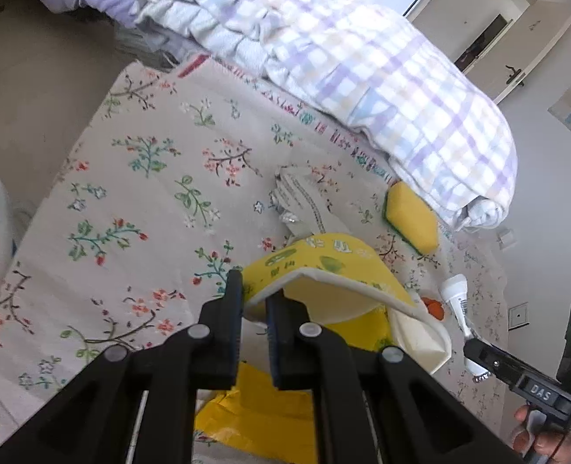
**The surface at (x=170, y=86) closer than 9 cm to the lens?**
no

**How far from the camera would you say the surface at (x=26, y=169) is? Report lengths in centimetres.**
35.5 cm

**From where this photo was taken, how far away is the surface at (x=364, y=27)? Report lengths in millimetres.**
286 mm

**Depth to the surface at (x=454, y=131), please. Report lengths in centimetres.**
29.2 cm

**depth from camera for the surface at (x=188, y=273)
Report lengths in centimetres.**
17.2 cm

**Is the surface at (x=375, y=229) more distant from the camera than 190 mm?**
yes

